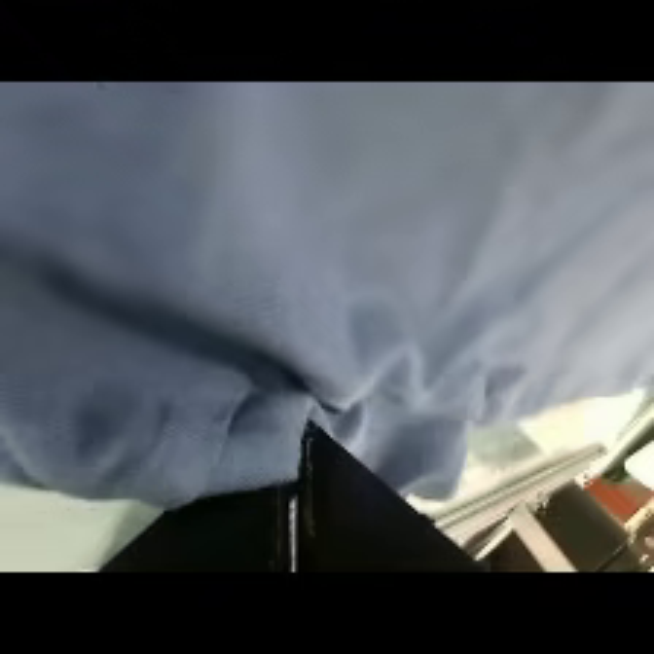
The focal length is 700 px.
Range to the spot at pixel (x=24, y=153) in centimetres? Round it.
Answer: 9 centimeters
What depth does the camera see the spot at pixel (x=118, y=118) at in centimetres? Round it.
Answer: 10 centimeters
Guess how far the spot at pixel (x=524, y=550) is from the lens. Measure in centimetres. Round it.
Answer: 63 centimeters
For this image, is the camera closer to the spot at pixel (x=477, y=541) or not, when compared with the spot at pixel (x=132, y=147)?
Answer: no
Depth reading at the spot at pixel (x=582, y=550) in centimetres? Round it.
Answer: 62 centimeters
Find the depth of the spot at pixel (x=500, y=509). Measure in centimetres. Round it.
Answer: 57 centimeters
